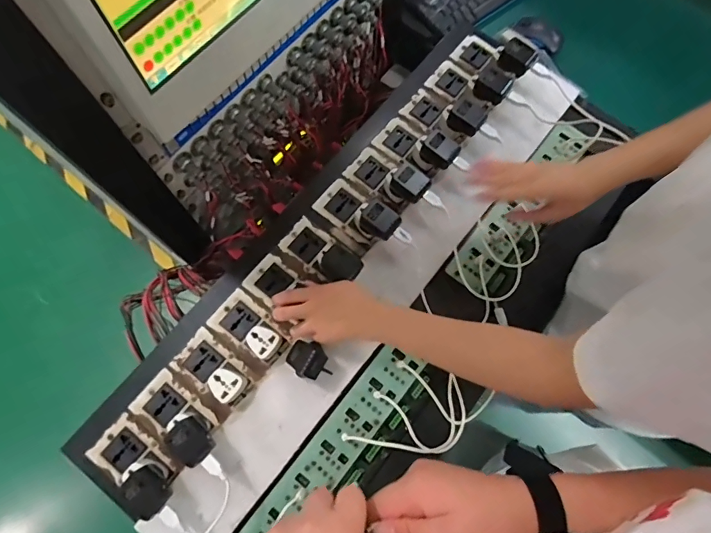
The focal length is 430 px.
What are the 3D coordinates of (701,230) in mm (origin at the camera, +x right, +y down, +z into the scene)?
(224, -23, 273)

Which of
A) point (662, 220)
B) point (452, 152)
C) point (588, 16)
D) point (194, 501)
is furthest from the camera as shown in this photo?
point (588, 16)

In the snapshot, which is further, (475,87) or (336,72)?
(336,72)

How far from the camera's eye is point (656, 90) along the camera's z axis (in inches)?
37.07

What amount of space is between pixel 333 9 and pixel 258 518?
2.397 ft

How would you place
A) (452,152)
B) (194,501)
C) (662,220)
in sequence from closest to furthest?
(662,220) → (194,501) → (452,152)

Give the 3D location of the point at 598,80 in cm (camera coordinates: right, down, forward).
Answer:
(60.3, -46.2, 105.5)

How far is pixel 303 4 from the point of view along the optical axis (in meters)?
0.599

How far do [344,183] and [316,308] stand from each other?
219 mm

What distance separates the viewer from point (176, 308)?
622 mm

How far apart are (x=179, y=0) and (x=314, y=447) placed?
51.2 cm

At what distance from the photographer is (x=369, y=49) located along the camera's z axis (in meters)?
0.745

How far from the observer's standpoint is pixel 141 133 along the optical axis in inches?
19.79

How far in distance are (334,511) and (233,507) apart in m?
0.302

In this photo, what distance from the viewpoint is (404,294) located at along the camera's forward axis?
58.8 cm

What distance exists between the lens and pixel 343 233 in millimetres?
623

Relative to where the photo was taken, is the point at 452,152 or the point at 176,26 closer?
the point at 176,26

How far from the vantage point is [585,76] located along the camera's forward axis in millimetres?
1075

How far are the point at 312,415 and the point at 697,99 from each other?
1011 millimetres

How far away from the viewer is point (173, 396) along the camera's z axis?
556 millimetres

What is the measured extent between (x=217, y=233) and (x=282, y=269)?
242 mm

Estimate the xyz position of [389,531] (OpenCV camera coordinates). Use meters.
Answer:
(0.024, 0.186, 0.299)

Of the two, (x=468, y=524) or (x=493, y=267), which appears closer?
(x=468, y=524)
